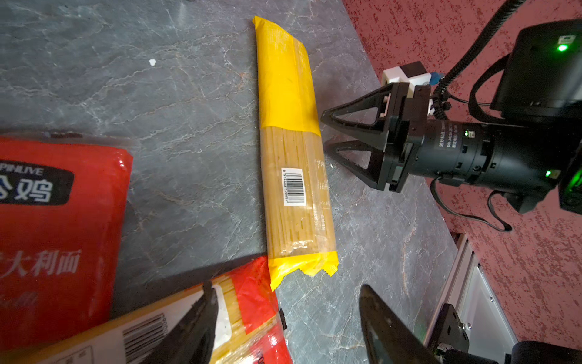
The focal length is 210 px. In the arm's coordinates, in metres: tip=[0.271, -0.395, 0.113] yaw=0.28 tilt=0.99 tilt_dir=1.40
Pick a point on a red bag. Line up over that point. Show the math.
Red bag: pixel (252, 299)
Spot straight below the gripper: (228, 289)
Error right in the image ≈ 0.021 m
Error up in the image ≈ -0.008 m
Image right, in the arm's axes = (cos(yaw), sin(yaw)) = (cos(0.28), sin(0.28)) = (0.961, 0.276)
Image up, in the arm's axes = (-sin(yaw), cos(yaw)) = (-0.276, 0.961)
Move = error right * image right + error up * image up = 0.021 * (0.961, 0.276) + (-0.008) * (-0.276, 0.961) = (0.022, -0.002) m
Goal = tip + move = (0.271, -0.395) + (0.022, -0.002) = (0.293, -0.397) m
Distance to move = sqrt(0.022^2 + (-0.002)^2) = 0.022 m
Lined up to begin with (within 0.02 m)? 0.022 >= 0.02, so no
